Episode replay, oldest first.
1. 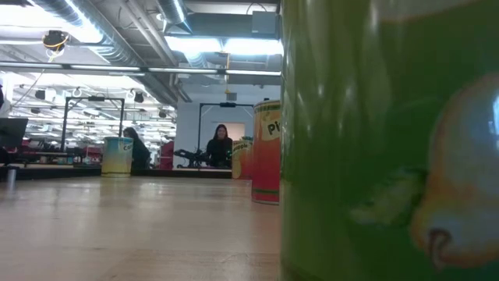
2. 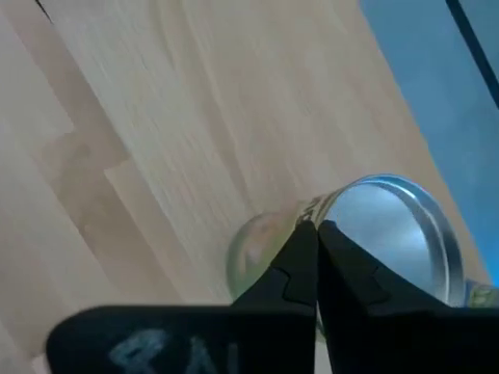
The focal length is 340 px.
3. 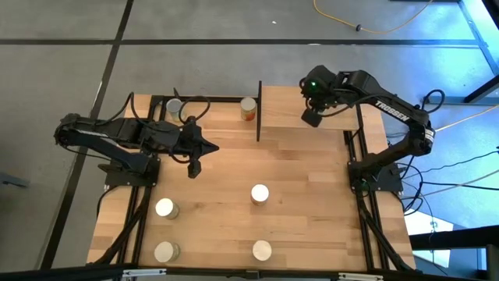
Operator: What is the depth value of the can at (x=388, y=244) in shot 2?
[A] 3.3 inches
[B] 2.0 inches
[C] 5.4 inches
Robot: [C] 5.4 inches
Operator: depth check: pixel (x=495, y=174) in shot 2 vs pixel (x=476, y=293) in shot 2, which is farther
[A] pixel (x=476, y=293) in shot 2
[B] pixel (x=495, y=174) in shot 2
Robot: [B] pixel (x=495, y=174) in shot 2
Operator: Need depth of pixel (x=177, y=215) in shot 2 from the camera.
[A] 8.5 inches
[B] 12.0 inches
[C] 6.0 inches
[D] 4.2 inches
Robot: [A] 8.5 inches
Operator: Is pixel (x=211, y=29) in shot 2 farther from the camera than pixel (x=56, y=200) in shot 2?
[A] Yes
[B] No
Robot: [B] No
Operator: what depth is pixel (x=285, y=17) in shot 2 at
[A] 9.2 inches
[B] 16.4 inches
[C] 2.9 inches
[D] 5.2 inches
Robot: [A] 9.2 inches
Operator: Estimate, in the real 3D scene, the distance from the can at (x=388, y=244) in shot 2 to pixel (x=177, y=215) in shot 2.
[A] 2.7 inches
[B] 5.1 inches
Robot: [B] 5.1 inches
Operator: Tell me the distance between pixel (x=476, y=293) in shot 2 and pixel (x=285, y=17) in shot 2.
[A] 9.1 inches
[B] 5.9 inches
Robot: [A] 9.1 inches
